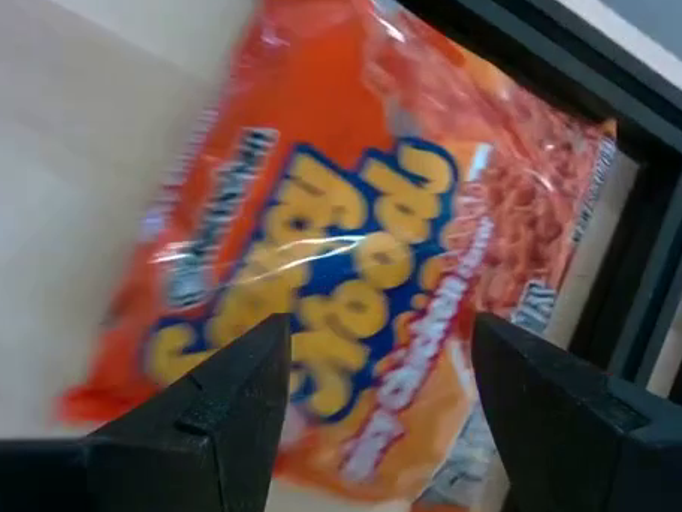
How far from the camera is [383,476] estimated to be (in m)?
0.147

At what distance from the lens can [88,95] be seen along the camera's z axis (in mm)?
140

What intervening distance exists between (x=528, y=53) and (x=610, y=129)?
0.142 feet

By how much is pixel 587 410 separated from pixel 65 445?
0.063 metres

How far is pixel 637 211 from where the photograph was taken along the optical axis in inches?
7.21

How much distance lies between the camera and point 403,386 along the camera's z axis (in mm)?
147

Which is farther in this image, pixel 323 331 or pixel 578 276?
pixel 578 276

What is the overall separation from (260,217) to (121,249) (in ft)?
0.141

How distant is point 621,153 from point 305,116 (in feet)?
0.407

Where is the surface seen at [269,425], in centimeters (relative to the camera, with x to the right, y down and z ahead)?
(-1.2, 2.9, 8.4)

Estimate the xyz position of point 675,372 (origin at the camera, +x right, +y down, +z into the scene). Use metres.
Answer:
(0.134, 0.047, 0.192)

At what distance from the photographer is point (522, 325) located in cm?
16.2

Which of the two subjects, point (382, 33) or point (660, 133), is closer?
point (382, 33)

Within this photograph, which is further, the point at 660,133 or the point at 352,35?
the point at 660,133

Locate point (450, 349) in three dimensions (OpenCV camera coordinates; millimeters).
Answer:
(34, 29, 152)

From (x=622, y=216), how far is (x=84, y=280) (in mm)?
188

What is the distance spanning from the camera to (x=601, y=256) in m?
0.183

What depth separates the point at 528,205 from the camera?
0.161 meters

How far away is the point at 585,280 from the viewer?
0.182m

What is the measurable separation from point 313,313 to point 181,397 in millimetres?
75

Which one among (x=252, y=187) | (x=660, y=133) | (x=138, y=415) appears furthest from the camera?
(x=660, y=133)

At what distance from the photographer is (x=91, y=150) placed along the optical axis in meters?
0.141

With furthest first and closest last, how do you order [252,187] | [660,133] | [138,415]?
1. [660,133]
2. [252,187]
3. [138,415]
